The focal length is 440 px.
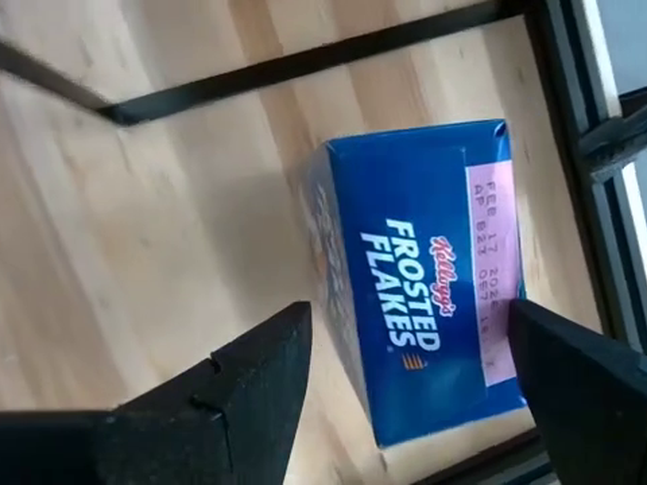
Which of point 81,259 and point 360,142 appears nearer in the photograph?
point 360,142

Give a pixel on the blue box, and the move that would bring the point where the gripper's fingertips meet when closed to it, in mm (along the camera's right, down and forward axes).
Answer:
[426,275], offset (-1, -12, -16)

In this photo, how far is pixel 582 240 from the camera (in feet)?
0.736

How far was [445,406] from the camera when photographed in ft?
0.308

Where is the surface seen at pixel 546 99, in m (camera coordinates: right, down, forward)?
(0.116, -0.075, 0.215)

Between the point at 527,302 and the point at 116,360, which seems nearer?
the point at 527,302

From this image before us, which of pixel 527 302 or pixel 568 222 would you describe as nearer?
pixel 527 302

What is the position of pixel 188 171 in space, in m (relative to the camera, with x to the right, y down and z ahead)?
(-0.060, -0.032, 0.205)

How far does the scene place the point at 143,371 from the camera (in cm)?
21.2

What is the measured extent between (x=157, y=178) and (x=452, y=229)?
15.4 cm

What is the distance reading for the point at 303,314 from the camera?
0.099 m

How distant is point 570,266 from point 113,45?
247 millimetres

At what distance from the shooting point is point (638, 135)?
18.6cm

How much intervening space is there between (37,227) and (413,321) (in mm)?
181

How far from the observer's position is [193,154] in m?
0.204

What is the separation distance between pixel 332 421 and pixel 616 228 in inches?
7.03

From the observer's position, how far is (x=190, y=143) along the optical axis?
20.4 cm

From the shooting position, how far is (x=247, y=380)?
69 mm

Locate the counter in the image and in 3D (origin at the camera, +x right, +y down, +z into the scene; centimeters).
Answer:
[95,270], at (-10.1, 1.2, 20.6)
